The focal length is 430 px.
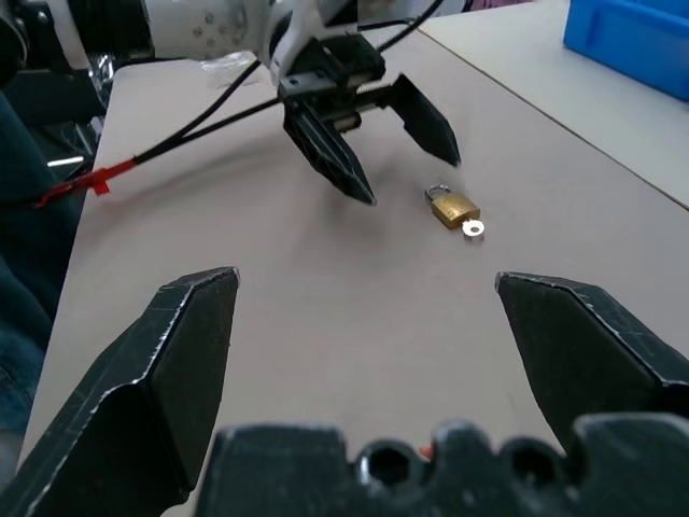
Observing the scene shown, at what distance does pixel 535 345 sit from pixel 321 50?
218mm

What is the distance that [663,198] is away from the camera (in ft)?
0.826

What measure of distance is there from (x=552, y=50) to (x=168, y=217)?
41.9 cm

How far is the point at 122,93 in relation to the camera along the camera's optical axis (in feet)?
1.387

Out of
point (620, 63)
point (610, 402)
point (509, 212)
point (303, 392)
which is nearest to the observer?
point (610, 402)

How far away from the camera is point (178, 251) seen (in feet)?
0.843

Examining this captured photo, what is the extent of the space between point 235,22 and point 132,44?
6.8 centimetres

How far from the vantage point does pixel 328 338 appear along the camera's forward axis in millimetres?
206

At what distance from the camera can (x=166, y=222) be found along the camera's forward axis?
27.6 centimetres

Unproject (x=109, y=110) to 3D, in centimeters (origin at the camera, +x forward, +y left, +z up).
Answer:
(39.1, 21.7, 13.8)

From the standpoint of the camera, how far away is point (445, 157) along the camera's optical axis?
0.897ft

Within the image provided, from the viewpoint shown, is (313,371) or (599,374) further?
(313,371)

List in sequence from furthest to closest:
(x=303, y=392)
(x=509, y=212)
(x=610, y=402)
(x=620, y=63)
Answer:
(x=620, y=63) → (x=509, y=212) → (x=303, y=392) → (x=610, y=402)

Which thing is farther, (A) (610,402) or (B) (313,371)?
(B) (313,371)

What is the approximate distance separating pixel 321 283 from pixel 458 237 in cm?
8.7

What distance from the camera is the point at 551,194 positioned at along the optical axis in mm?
266

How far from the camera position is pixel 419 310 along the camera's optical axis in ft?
0.710

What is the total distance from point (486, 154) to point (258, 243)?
6.78 inches

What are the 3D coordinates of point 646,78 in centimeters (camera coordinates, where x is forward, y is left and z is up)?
(37.2, -27.0, 16.0)

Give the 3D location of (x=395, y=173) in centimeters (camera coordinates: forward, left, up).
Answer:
(29.6, -3.8, 5.9)

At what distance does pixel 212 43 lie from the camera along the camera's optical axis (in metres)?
0.287

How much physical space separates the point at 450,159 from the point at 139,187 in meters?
0.218
